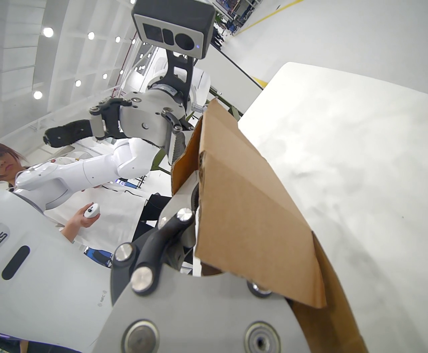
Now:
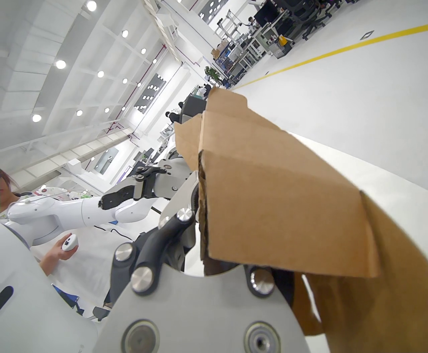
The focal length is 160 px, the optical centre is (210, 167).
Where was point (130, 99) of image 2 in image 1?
[127, 59]
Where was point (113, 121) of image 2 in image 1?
[114, 87]
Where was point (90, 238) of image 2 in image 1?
[105, 200]
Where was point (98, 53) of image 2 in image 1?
[84, 11]
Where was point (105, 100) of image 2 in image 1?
[101, 65]
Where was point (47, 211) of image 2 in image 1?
[51, 175]
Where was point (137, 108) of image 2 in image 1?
[136, 69]
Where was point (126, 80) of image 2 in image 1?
[119, 38]
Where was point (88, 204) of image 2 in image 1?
[89, 164]
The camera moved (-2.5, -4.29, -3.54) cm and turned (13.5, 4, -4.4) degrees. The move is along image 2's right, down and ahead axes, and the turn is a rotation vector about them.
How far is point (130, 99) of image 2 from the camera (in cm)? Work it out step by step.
Match in image 1: (127, 59)
Lens distortion: small
With the camera's turn undone = (127, 59) rotated by (-13.5, -4, 4.4) degrees = (130, 99)
Shift in x = 130 - 130 = 0 px, too small to triangulate
Depth ≈ 631.1 cm
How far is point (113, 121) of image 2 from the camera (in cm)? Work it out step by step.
Match in image 1: (114, 87)
Lens distortion: small
With the camera's turn undone = (114, 87) rotated by (-13.5, -4, 4.4) degrees = (112, 121)
Shift in x = 112 - 113 = -1 px, too small to triangulate
Depth ≈ 634.5 cm
